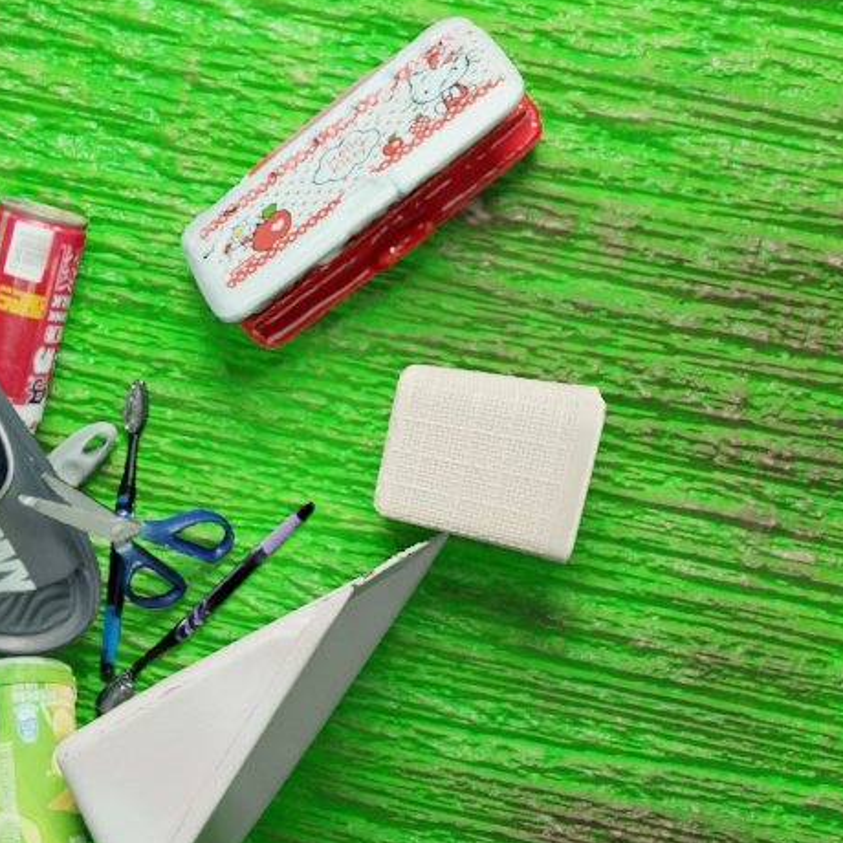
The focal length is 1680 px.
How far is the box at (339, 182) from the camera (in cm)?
90.6
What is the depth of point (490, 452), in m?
0.896
